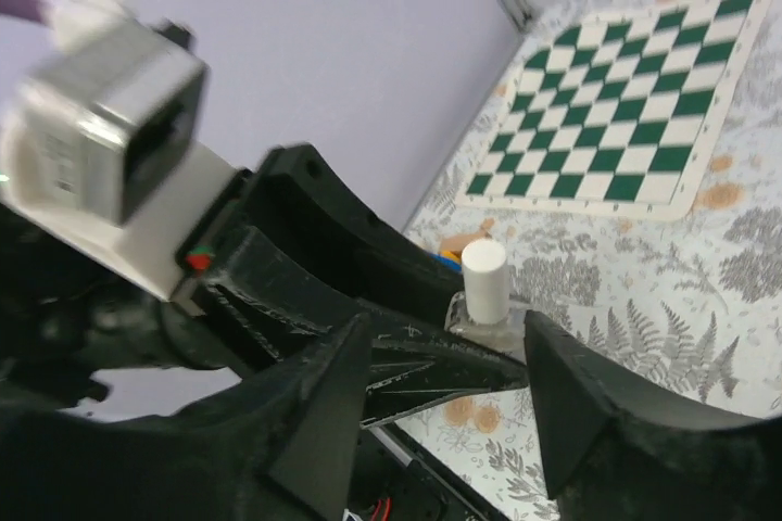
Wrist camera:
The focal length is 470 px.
Considering only the image's vertical axis, the way the chessboard @ (598, 145) lies from the small polish bottle is up.
the depth move for the chessboard @ (598, 145) to reach the white cap @ (483, 257), relative to the camera, is closer
Toward the chessboard @ (598, 145), the white cap @ (483, 257) must move in the image in this vertical direction: up.
To reach the horizontal middle of the picture, the chessboard @ (598, 145) must slide left.
Against the small polish bottle, in depth from the camera, the chessboard @ (598, 145) is farther.
